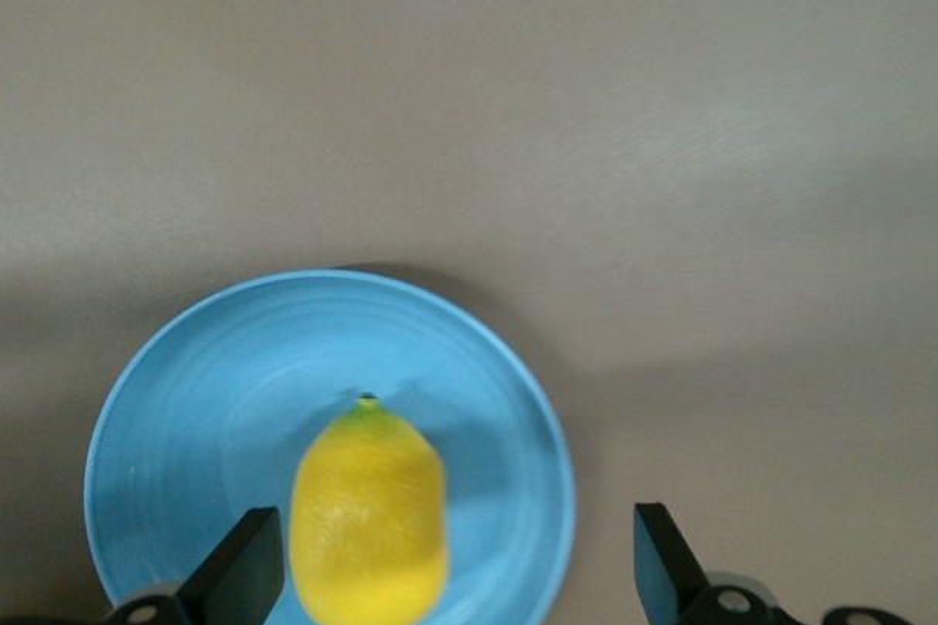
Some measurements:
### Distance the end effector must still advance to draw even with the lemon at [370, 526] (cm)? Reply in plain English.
Close to 4.3 cm.

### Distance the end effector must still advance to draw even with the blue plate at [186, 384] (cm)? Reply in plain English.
Close to 8.8 cm.

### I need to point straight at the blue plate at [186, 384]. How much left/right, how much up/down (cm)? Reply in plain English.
I'd say 11.9 cm left and 1.2 cm up.

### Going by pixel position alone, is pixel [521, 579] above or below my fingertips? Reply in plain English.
Pixel [521, 579] appears below the fingertips in the frame.

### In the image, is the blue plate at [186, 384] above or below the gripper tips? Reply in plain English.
The blue plate at [186, 384] appears above the gripper tips in the image.

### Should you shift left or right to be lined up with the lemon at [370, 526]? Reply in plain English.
The answer is left.

